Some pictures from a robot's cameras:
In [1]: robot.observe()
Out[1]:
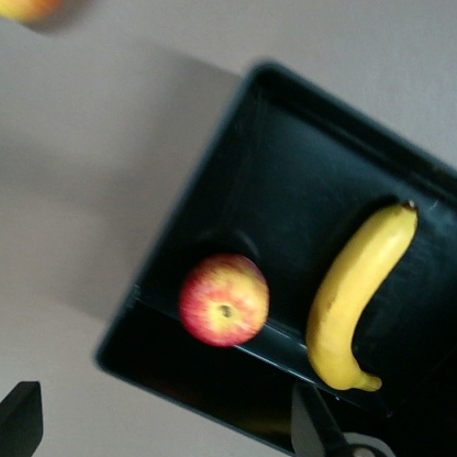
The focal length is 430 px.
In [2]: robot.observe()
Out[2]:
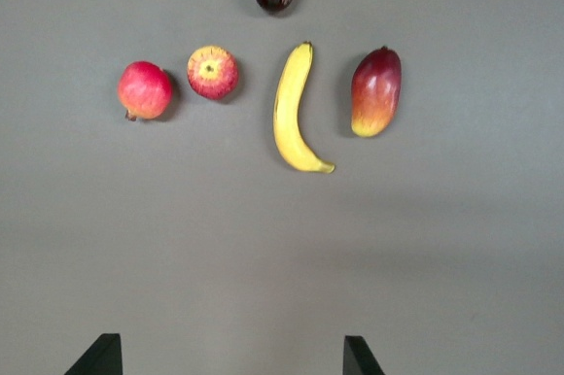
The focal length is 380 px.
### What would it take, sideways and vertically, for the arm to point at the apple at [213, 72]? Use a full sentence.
In the wrist camera view, aligning the jaws with the apple at [213, 72] takes a move of 4.9 centimeters to the left and 22.4 centimeters up.

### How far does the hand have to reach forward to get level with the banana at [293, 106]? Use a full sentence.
The along-axis distance from the fingertips to the banana at [293, 106] works out to 39.7 centimeters.

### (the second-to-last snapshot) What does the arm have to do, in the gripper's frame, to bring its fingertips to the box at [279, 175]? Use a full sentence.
Your fingertips get to the box at [279, 175] if you move the hand 8.2 centimeters to the right, 10.4 centimeters up and 20.4 centimeters forward.

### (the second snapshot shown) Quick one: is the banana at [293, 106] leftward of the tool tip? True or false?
false

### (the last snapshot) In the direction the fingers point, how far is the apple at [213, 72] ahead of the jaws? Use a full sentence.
For the fingertips to be even with the apple at [213, 72], the arm must advance 37.4 centimeters.

